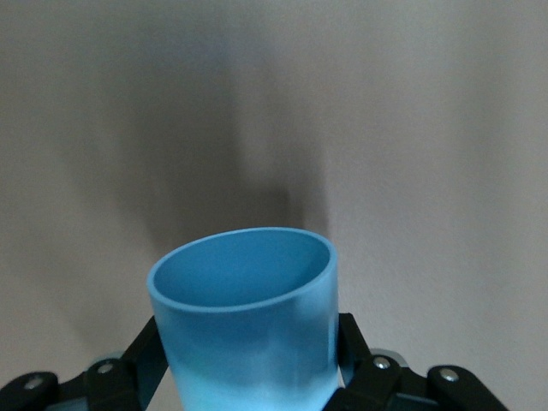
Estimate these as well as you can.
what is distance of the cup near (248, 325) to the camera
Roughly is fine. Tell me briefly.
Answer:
0.10 m from the camera.
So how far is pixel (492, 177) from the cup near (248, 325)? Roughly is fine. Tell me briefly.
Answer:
Somewhere around 0.18 m.
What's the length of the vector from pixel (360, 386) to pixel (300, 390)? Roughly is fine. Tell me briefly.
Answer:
Around 0.03 m, point to point.
